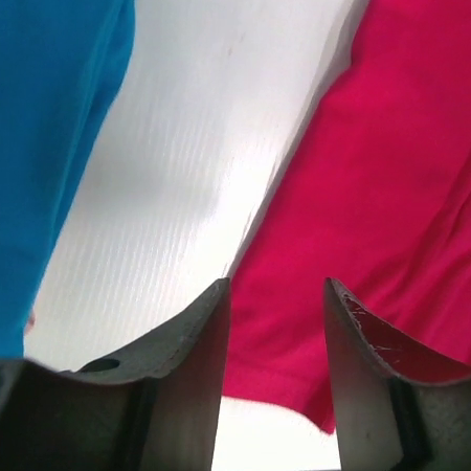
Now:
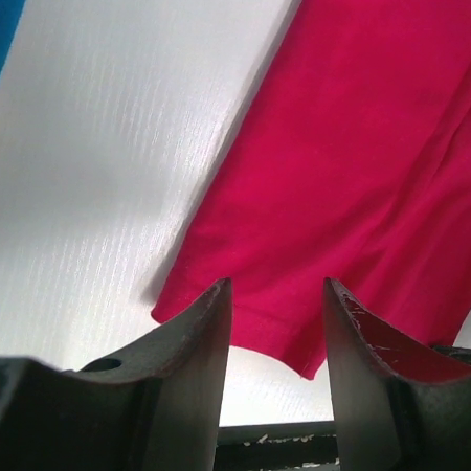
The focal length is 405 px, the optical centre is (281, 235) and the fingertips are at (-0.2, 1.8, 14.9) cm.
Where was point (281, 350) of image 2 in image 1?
[302, 404]
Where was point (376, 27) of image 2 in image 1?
[385, 122]
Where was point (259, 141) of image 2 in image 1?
[281, 226]
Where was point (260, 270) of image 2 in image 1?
[283, 335]
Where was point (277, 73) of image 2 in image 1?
[296, 168]
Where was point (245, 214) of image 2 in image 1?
[270, 288]
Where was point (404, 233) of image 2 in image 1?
[417, 297]
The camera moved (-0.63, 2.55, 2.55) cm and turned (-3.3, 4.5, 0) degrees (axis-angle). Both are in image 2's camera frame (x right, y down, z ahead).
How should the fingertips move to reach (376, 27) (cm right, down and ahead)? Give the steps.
Match in image 1: (385, 122)
Lens distortion: small
Corrected for the turn = (385, 122) rotated by (3.3, -4.5, 0) degrees = (353, 99)
Disparity in y = 99 - 27 = 72 px
Pixels from centre = 99 - 235 = -136 px
Depth = (focal length * move down - pixels from centre * move ahead) / disparity = (405 * 2.55 - (-136) * 2.55) / 72 = (1032.75 - (-346.8)) / 72 = 1379.55 / 72 = 19.2 cm
Right of the camera = (x - centre x) * depth / focal length = (376 - 281) * 19.2 / 405 = 4.5 cm
Down from the camera = (y - centre y) * depth / focal length = (27 - 235) * 19.2 / 405 = -9.9 cm
From the fingertips = (right, down, depth) - fingertips = (4.5, -9.9, 19.2) - (-0.2, 1.8, 14.9) = (4.7, -11.7, 4.3) cm
Between the fingers? no
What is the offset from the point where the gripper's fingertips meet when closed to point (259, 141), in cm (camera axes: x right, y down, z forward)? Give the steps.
Match in image 1: (281, 226)
Lens distortion: small
Corrected for the turn = (281, 226) rotated by (3.3, -4.5, 0) degrees = (249, 203)
Disparity in y = 203 - 141 = 62 px
Pixels from centre = 203 - 235 = -32 px
Depth = (focal length * move down - pixels from centre * move ahead) / disparity = (405 * 2.55 - (-32) * 2.55) / 62 = (1032.75 - (-81.6)) / 62 = 1114.35 / 62 = 18.0 cm
Right of the camera = (x - centre x) * depth / focal length = (259 - 281) * 18.0 / 405 = -1.0 cm
Down from the camera = (y - centre y) * depth / focal length = (141 - 235) * 18.0 / 405 = -4.2 cm
From the fingertips = (right, down, depth) - fingertips = (-1.0, -4.2, 18.0) - (-0.2, 1.8, 14.9) = (-0.8, -6.0, 3.1) cm
Between the fingers? no
